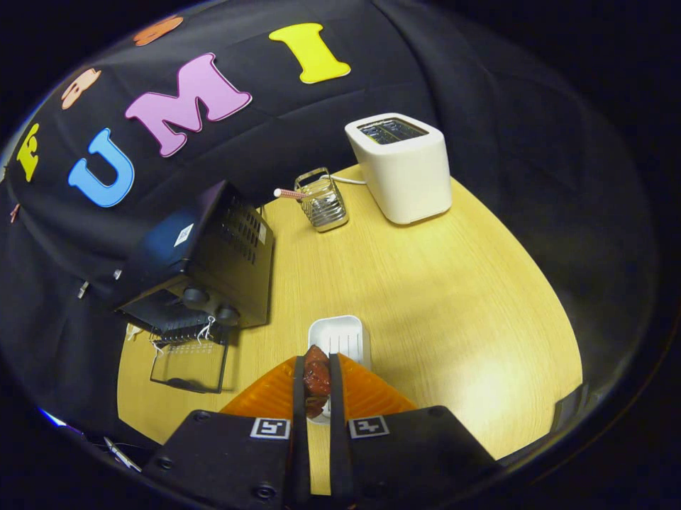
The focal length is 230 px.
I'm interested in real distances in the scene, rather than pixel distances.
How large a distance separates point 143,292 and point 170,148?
0.58m

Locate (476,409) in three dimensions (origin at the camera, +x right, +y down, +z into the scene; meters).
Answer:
(0.160, 0.192, 0.165)

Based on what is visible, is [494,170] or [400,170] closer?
[400,170]

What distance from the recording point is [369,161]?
0.32 m

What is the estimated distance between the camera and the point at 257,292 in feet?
1.16

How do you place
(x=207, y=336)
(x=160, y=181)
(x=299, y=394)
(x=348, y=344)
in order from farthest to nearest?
1. (x=160, y=181)
2. (x=207, y=336)
3. (x=348, y=344)
4. (x=299, y=394)

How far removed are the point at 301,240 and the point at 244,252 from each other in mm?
150

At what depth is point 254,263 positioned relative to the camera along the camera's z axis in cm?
37.7

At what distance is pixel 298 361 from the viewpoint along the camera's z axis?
121 millimetres

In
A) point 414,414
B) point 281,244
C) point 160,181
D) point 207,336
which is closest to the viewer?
point 414,414

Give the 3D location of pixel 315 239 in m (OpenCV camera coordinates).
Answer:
(-0.050, -0.036, 0.467)

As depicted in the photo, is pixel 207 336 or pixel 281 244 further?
pixel 281 244

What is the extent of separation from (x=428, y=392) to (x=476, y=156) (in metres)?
0.85

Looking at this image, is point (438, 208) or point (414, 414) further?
point (438, 208)

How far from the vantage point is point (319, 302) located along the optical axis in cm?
35.9

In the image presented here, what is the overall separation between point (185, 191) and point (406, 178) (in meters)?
0.71

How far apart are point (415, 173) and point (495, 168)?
620 mm

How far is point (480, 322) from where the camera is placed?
240 mm

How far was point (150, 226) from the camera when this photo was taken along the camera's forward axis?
666mm

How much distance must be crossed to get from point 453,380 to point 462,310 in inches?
3.98

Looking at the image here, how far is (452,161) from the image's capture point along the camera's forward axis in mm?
774

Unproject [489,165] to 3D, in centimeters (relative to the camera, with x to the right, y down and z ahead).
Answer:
(55.3, -37.5, 65.5)

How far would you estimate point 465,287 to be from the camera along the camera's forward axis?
0.28m
